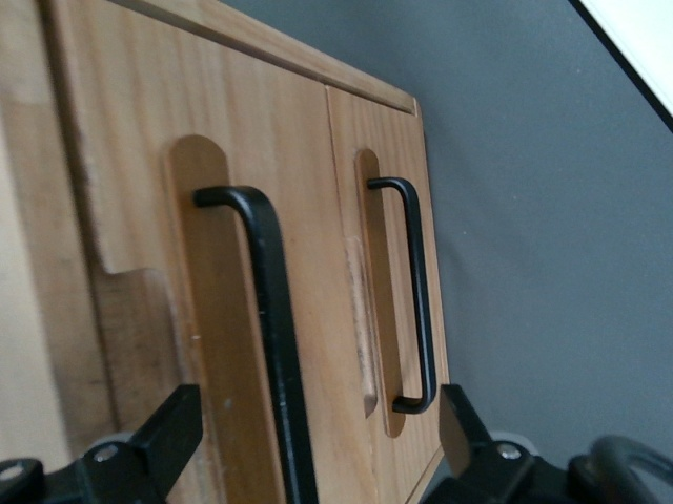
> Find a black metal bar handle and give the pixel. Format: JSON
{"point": [269, 314]}
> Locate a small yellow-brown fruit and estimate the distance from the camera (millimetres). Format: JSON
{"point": null, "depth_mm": null}
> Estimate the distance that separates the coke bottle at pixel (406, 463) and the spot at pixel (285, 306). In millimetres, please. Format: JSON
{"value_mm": null}
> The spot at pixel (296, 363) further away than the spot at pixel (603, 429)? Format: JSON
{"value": false}
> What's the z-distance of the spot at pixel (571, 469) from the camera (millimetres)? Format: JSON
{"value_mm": 91}
